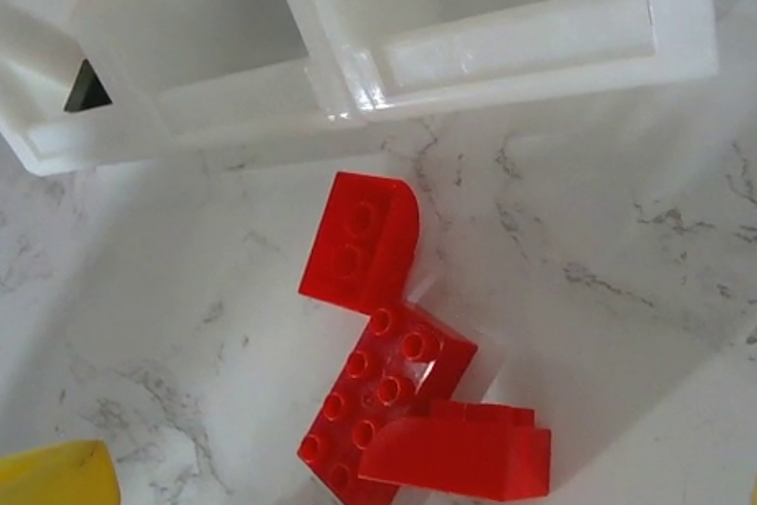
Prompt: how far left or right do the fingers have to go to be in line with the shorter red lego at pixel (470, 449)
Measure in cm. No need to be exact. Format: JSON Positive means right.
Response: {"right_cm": 1}

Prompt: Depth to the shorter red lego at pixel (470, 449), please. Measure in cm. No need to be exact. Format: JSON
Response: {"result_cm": 17}

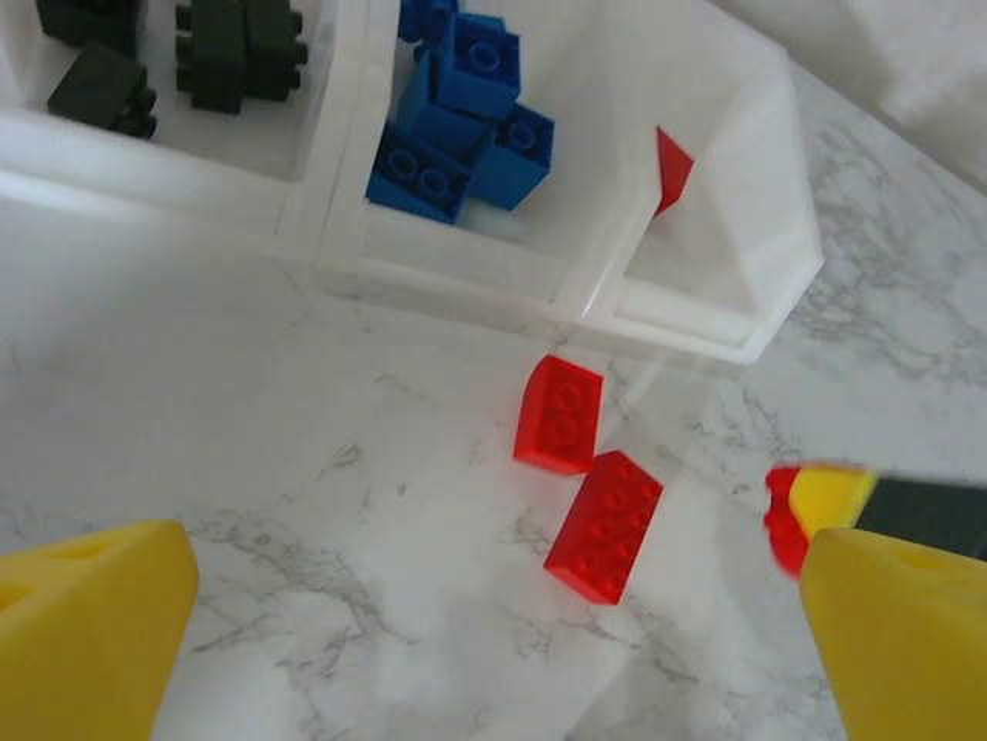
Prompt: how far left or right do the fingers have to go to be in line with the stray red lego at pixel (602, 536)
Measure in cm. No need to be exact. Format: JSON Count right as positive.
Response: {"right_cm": 5}

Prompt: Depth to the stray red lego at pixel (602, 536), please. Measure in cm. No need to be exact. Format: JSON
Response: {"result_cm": 26}

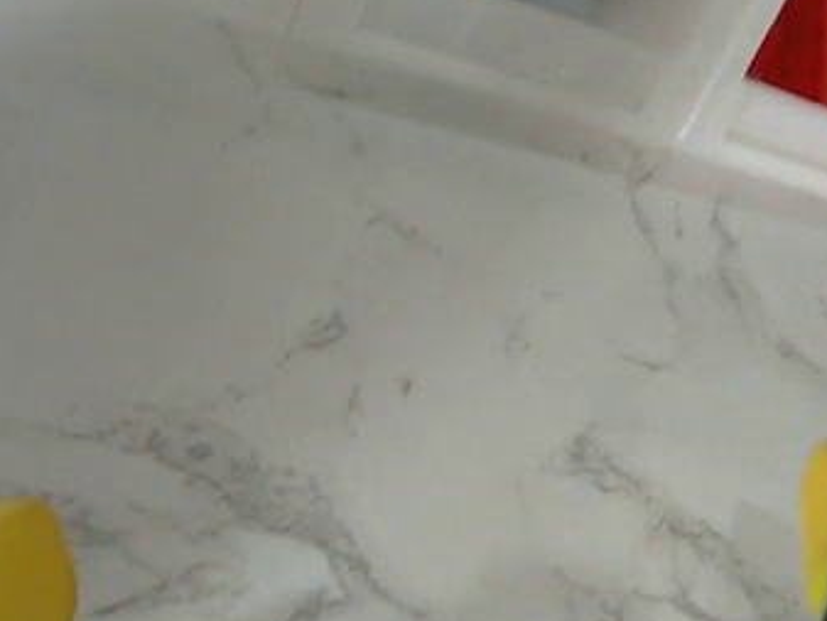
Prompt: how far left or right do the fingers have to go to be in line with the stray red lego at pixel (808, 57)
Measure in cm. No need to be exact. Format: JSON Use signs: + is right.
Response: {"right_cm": 9}

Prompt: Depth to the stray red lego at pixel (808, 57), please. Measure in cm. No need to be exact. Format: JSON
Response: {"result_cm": 35}

